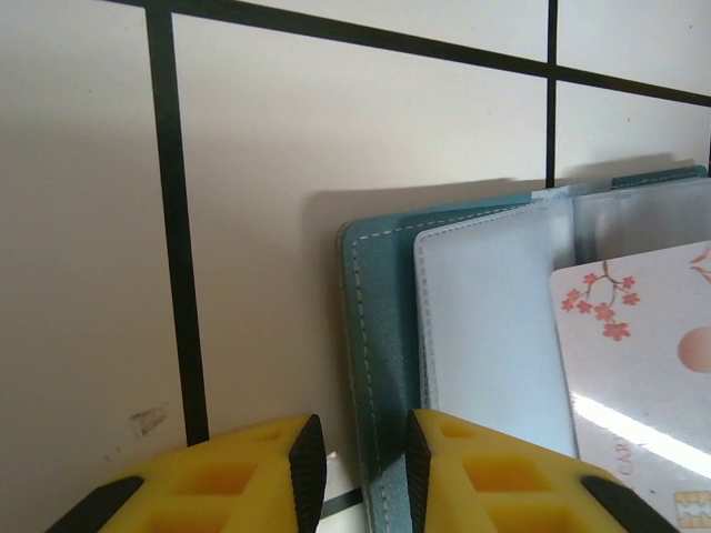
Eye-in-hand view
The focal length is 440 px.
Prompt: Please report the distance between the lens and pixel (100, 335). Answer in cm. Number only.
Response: 7.1

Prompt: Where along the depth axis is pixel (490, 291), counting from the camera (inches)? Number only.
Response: 4.0

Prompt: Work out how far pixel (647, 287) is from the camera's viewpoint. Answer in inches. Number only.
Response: 4.3

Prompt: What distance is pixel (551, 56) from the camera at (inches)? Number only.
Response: 4.7

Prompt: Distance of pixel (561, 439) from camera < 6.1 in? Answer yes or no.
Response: yes

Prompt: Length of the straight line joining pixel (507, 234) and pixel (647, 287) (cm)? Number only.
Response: 4.0

